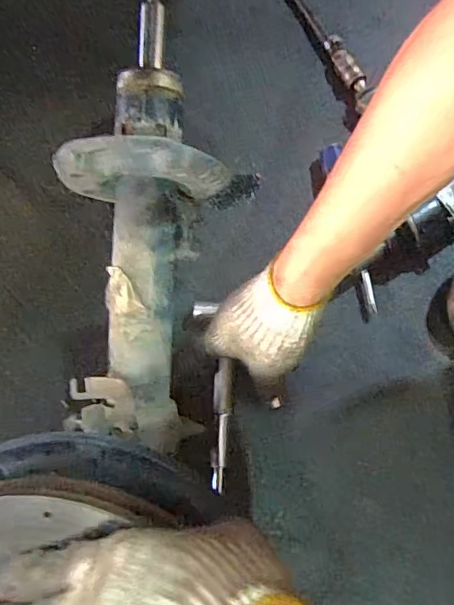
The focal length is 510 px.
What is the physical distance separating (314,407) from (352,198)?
0.260 m

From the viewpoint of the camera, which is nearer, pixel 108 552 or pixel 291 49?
pixel 108 552

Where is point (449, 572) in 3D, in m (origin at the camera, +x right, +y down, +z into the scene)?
(0.216, 0.262, 0.506)

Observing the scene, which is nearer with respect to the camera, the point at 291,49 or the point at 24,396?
the point at 24,396

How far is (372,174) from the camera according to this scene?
33.0 centimetres

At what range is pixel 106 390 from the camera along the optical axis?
436mm

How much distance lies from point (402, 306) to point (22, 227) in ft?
1.405

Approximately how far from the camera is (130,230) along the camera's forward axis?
44.1 centimetres

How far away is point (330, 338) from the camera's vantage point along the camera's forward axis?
551 millimetres

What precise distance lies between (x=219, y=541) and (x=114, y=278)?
0.241 m

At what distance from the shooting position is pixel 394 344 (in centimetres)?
55.2

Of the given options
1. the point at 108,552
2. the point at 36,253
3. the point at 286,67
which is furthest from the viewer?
the point at 286,67

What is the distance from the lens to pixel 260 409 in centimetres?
52.0

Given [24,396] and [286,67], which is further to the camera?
[286,67]

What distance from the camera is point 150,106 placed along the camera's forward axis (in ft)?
1.414

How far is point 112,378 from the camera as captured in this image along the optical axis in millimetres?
438

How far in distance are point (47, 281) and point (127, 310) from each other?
0.172 m

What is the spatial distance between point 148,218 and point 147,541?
0.853 feet

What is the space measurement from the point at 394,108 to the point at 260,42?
1.294ft

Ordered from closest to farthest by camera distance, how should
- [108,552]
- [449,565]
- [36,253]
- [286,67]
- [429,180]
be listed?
[108,552] → [429,180] → [449,565] → [36,253] → [286,67]

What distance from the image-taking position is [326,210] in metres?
0.360

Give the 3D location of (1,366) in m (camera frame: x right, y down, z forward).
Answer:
(-0.227, 0.064, 0.528)

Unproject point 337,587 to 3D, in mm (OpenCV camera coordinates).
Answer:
(104, 267, 492)
